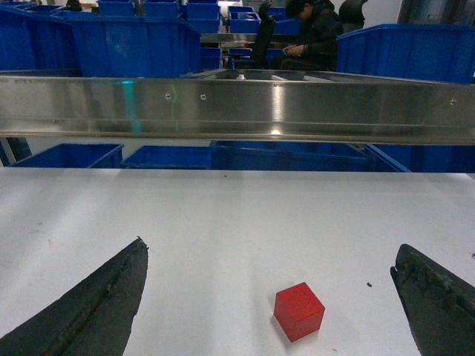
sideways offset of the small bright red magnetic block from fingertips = Right: 40mm
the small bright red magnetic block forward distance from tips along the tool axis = 105mm
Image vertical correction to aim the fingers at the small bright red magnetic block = Down
